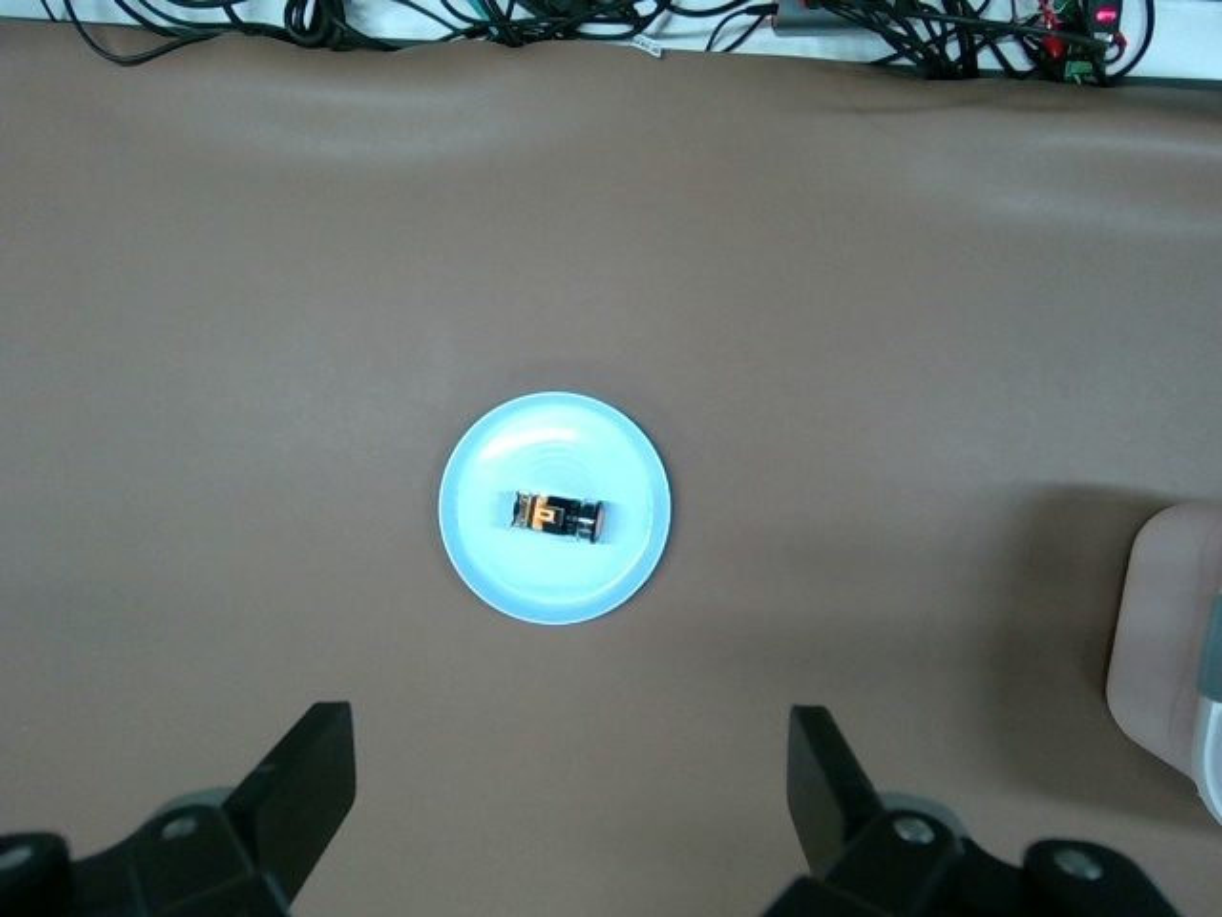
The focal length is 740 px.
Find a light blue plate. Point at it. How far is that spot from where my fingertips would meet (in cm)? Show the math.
Where the fingertips would meet: pixel (570, 746), depth ≈ 16.4 cm
Light blue plate: pixel (558, 444), depth ≈ 60.7 cm
Ahead = object depth - fingertip depth = 60.7 - 16.4 = 44.3 cm
Right of the fingertips ≈ -3.8 cm
Down from the fingertips ≈ -8.1 cm
Straight-line distance = √(ahead² + right² + down²) = √(44.3² + (-3.8)² + (-8.1)²) = 45.2 cm
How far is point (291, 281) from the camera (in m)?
0.623
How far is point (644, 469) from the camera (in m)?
0.599
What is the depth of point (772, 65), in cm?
61.2
